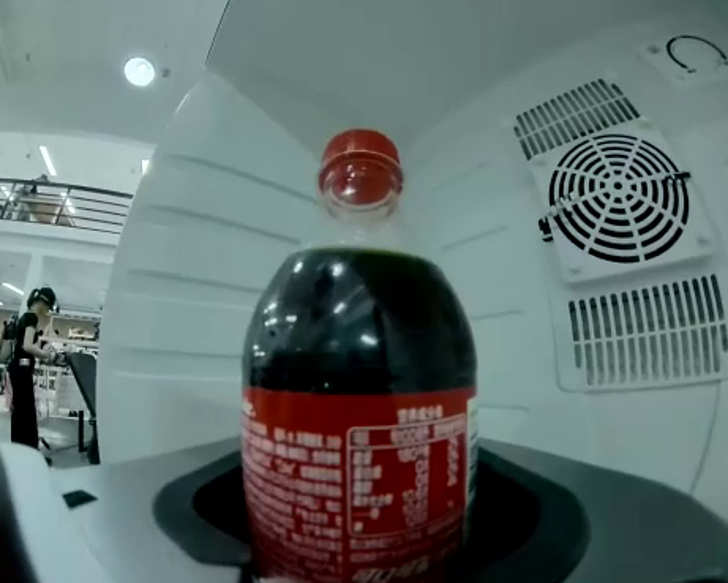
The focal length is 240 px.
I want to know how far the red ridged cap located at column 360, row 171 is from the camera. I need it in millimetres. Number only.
89
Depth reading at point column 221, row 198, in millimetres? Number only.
138
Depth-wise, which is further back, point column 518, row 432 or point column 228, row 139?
point column 228, row 139
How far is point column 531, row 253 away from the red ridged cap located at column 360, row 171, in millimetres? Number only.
120
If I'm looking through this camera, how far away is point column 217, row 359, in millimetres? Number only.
116
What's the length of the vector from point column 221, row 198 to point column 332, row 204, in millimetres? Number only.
98
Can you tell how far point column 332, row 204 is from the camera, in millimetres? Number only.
88
